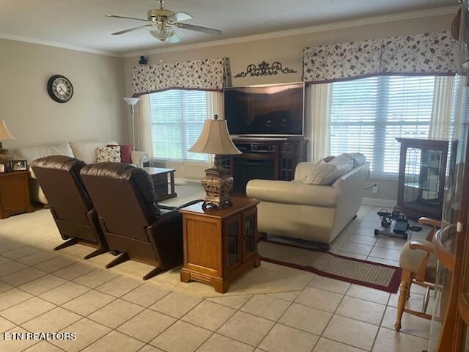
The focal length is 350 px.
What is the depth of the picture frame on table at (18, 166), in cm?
503.9
